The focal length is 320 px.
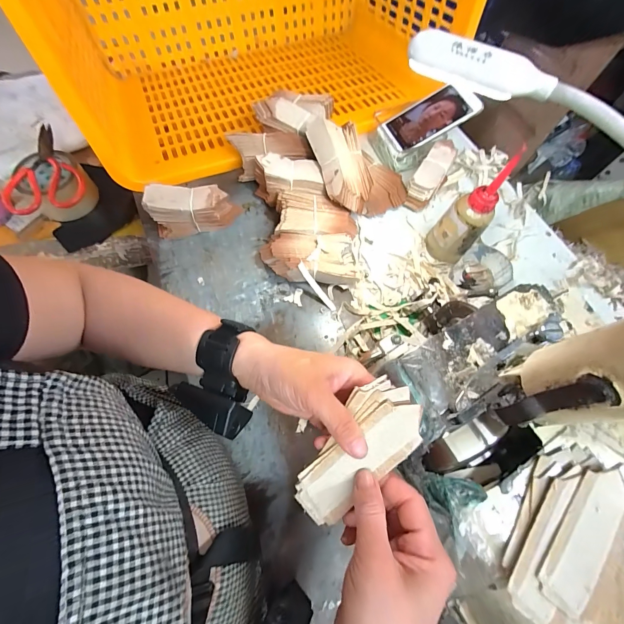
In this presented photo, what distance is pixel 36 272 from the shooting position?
10.54 inches

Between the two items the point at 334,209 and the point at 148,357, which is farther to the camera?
the point at 334,209

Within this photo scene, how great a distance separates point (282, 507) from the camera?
1.205 feet

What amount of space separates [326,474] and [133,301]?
0.744 feet

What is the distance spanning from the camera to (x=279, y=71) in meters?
0.660

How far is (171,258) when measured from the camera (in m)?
0.476

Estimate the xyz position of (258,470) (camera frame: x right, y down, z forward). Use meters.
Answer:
(-0.065, 0.191, 0.382)

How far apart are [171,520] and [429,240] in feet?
1.558

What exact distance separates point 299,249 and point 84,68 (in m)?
0.477

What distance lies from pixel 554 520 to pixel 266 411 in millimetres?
296

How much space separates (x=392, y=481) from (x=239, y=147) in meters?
0.488

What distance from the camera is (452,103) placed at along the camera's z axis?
1.708 ft

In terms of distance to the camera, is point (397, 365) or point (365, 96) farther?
point (365, 96)

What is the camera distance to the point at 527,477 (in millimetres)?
262

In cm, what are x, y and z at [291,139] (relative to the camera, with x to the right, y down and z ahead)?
(-3.0, -25.9, 47.4)

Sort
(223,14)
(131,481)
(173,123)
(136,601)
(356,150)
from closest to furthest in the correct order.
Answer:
(136,601) < (131,481) < (356,150) < (173,123) < (223,14)

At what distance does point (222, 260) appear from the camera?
47.7cm

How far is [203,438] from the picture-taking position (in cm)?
29.9

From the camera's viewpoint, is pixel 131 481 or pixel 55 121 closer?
pixel 131 481

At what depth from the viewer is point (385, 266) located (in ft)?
1.576

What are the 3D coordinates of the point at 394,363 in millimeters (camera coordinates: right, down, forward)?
(78, 48, 299)

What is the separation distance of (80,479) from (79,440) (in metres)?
0.019

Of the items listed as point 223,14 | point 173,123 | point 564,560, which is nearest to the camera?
point 564,560
